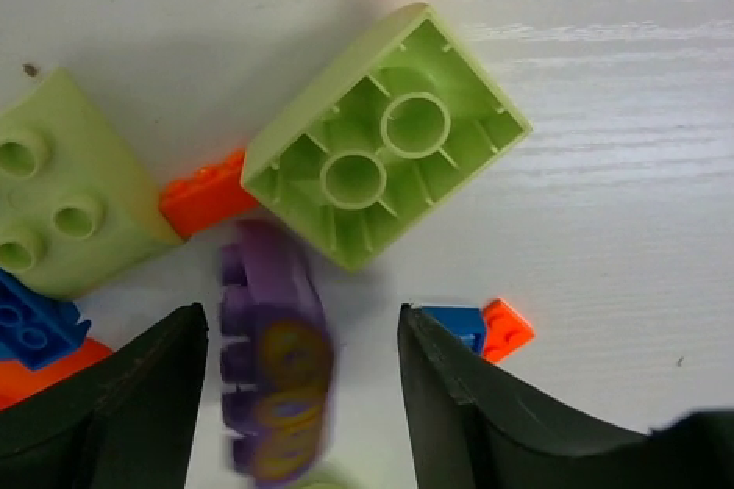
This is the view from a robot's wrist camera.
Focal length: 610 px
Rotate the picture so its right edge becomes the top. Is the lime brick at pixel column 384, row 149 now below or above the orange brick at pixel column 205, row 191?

above

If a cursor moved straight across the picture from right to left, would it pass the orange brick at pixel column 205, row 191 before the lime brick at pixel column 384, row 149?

no

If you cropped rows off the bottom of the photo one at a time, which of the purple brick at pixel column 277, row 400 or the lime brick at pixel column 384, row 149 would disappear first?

the purple brick

